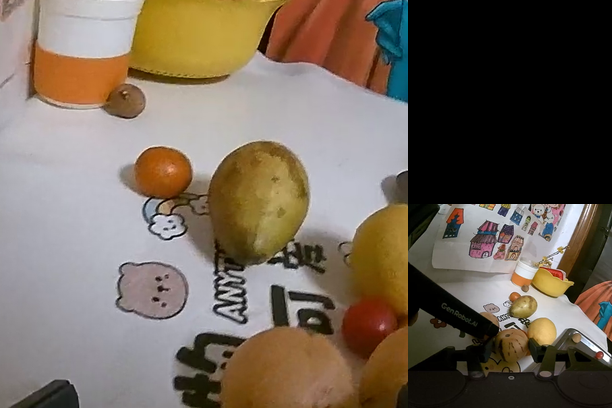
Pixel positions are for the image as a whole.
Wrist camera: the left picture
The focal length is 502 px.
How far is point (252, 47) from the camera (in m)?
0.469
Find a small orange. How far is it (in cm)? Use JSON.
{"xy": [163, 169], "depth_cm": 27.4}
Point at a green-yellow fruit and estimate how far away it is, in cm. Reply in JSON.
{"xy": [260, 202], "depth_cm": 23.1}
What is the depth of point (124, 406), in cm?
16.9
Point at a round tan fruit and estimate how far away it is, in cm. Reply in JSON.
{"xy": [287, 394], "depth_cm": 14.8}
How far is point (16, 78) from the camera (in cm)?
33.7
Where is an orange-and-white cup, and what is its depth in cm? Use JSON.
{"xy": [85, 39], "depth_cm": 33.0}
